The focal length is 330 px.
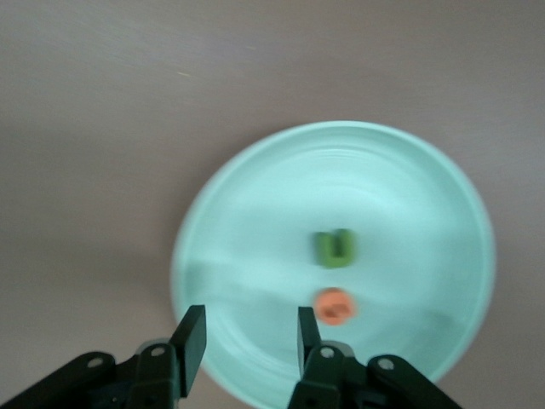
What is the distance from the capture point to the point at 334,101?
210mm

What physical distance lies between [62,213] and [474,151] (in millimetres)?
277

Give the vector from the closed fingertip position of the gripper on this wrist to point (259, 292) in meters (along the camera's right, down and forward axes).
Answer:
(0.000, -0.001, 0.059)

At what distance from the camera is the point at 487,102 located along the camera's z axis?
0.215 meters

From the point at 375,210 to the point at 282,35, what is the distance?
12.5 cm

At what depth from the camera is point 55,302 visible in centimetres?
22.4

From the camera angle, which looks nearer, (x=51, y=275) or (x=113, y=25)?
(x=113, y=25)

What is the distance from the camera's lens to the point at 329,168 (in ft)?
0.686

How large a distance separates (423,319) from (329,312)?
0.067 metres

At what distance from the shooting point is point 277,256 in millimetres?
219

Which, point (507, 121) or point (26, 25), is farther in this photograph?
point (507, 121)

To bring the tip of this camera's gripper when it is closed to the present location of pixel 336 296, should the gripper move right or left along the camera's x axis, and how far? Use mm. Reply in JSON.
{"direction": "right", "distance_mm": 53}

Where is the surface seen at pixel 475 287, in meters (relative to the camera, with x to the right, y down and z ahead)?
(0.132, 0.054, 0.215)

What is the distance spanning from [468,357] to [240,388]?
174mm

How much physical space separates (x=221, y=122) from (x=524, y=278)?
243 mm

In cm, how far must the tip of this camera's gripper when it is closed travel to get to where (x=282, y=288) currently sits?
6.2

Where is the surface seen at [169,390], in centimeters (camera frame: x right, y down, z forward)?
(-2.9, 5.1, 9.1)

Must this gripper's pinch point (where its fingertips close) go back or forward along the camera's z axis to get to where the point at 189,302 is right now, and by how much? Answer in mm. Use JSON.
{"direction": "forward", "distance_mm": 46}

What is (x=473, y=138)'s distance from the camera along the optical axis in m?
0.219

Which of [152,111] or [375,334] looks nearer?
[152,111]

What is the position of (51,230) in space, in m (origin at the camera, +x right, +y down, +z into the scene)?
(-0.147, 0.016, 0.215)

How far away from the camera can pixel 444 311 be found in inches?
8.84

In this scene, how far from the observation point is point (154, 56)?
0.199 meters

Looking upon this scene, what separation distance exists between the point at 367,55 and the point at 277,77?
2.30 inches

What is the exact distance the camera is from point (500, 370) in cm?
25.2
